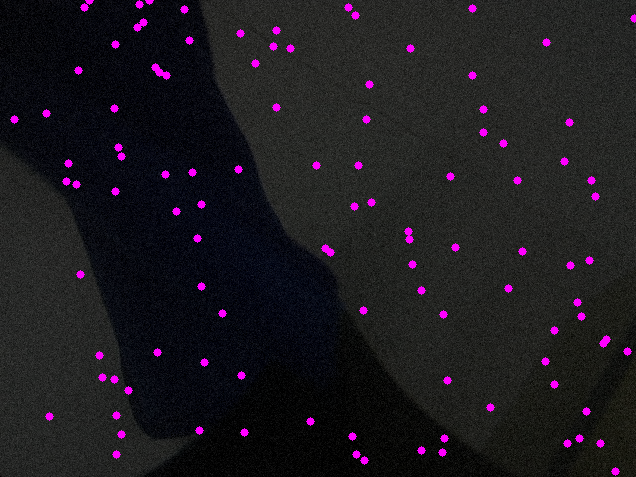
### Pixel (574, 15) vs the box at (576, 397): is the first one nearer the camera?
no

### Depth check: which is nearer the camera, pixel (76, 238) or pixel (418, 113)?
pixel (76, 238)

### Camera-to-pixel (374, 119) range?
63.7 cm

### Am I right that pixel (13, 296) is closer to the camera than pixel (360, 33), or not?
yes

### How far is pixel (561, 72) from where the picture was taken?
70.4 cm

